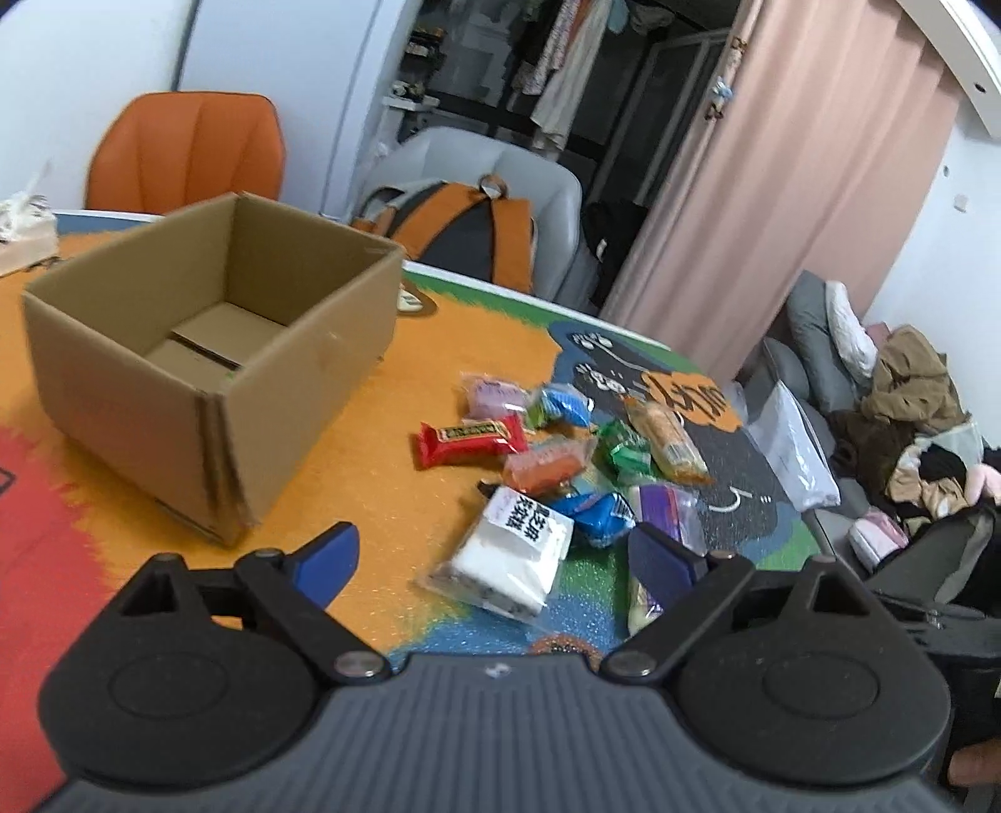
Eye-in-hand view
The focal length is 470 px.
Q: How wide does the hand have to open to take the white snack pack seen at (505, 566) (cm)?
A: A grasp on the white snack pack seen at (505, 566) requires a jaw opening of about 5.1 cm.
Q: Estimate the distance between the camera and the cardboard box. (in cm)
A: The estimated depth of the cardboard box from the camera is 28.8 cm.
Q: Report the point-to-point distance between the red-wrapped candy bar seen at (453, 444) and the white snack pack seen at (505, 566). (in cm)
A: Between the red-wrapped candy bar seen at (453, 444) and the white snack pack seen at (505, 566), the distance is 9.5 cm.
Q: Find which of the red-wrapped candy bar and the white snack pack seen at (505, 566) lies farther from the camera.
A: Between the red-wrapped candy bar and the white snack pack seen at (505, 566), the greater distance from the camera belongs to the red-wrapped candy bar.
